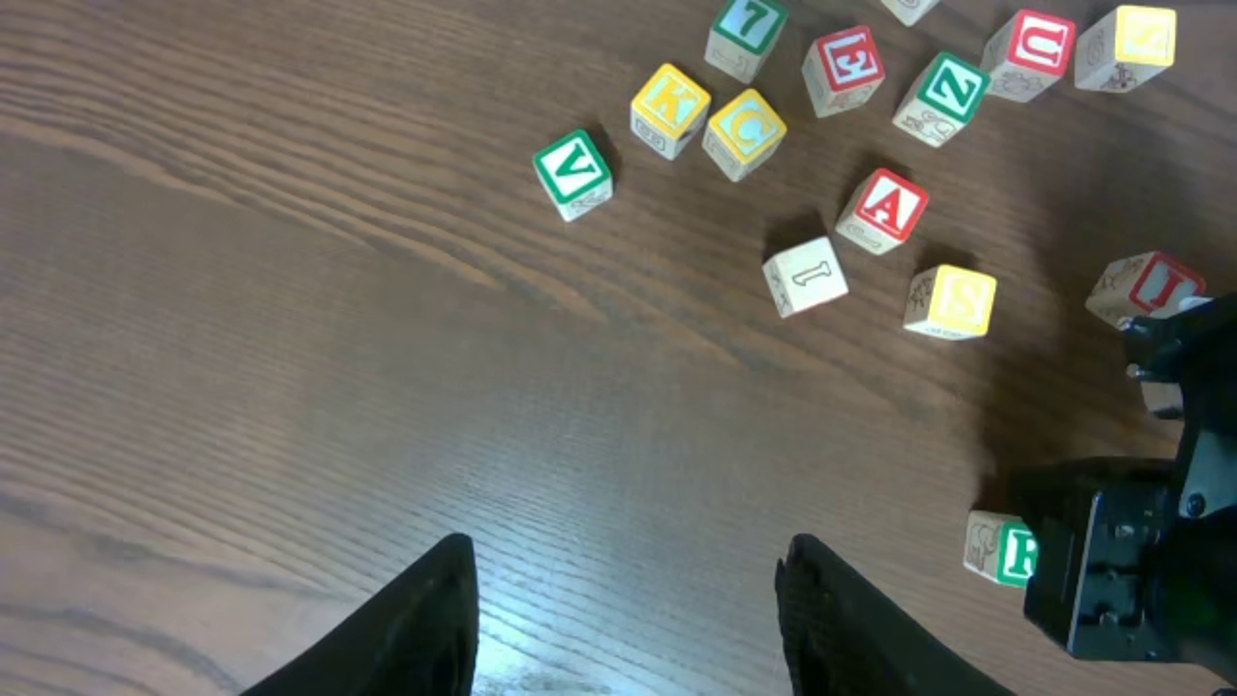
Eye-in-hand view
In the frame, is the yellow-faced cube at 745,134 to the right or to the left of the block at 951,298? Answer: Left
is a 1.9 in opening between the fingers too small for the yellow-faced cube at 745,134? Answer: No
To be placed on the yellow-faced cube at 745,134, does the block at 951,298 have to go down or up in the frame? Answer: Up
